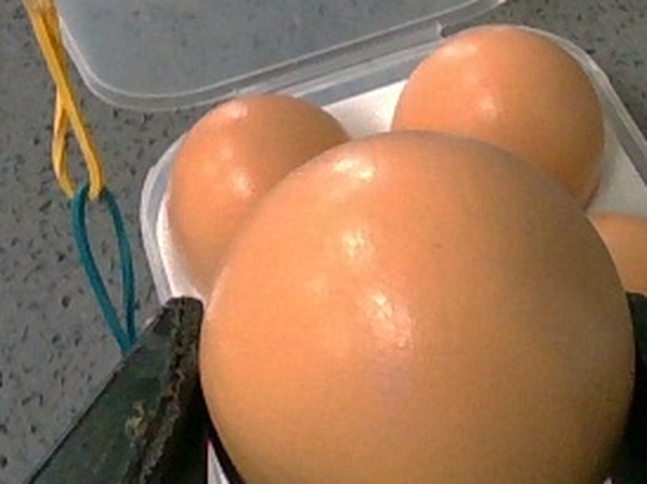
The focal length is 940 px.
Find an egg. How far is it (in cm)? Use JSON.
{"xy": [416, 348], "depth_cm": 7.5}
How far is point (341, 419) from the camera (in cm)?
7.6
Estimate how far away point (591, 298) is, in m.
0.082
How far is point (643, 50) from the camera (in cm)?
23.9
